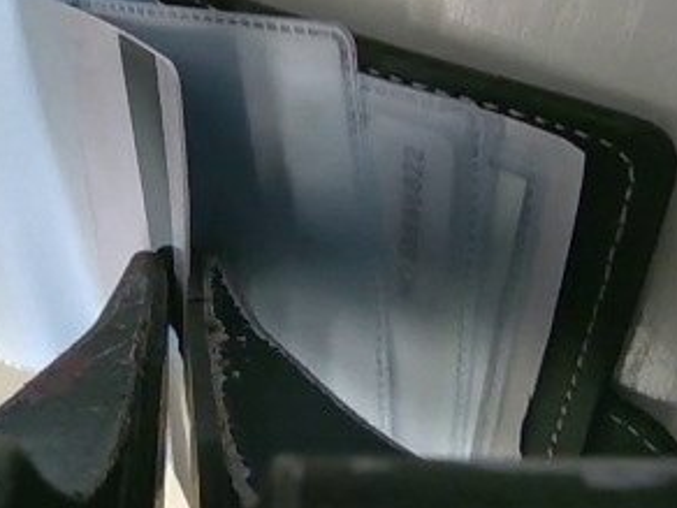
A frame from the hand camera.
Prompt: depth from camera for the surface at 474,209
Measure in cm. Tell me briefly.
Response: From the lens, the surface at 474,209 is about 11.8 centimeters away.

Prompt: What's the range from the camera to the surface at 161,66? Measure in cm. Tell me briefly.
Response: The surface at 161,66 appears at a camera distance of 12.8 centimeters.

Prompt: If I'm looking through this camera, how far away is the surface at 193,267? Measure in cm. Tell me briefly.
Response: In this image, the depth of the surface at 193,267 is roughly 13.4 centimeters.

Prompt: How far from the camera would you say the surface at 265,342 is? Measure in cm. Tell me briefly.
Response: In this image, the depth of the surface at 265,342 is roughly 10.5 centimeters.

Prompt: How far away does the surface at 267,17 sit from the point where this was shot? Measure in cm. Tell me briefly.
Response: Along the camera's viewing axis, the surface at 267,17 is 12.1 centimeters out.

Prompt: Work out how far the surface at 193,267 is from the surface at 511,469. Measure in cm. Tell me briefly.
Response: The surface at 193,267 and the surface at 511,469 sit about 10.2 centimeters from each other.

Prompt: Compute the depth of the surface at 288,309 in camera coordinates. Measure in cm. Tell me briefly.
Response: The surface at 288,309 has a depth from the camera of 14.8 centimeters.

